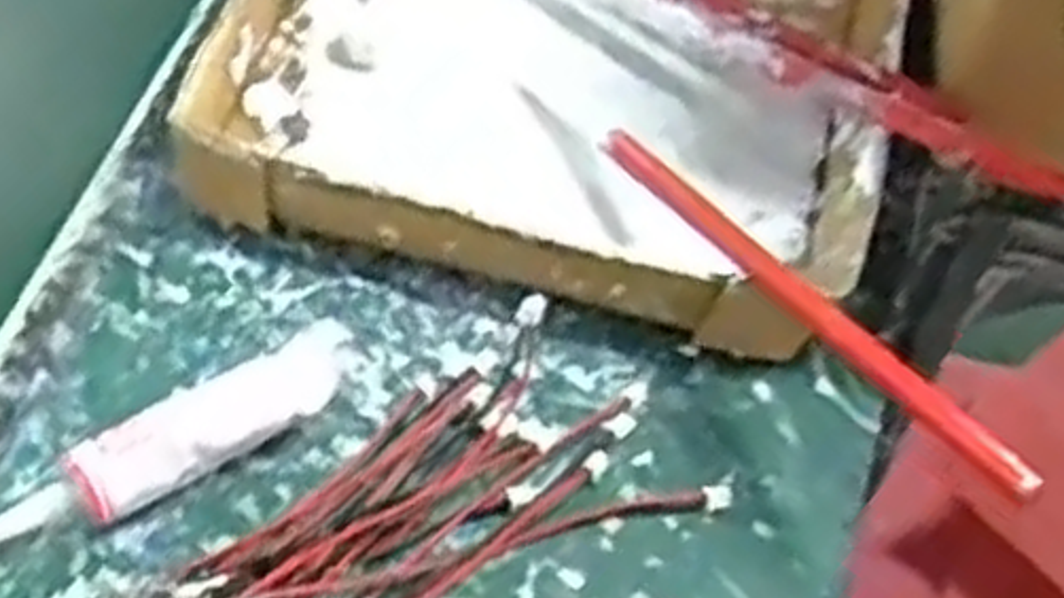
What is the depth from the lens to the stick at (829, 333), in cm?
46.8
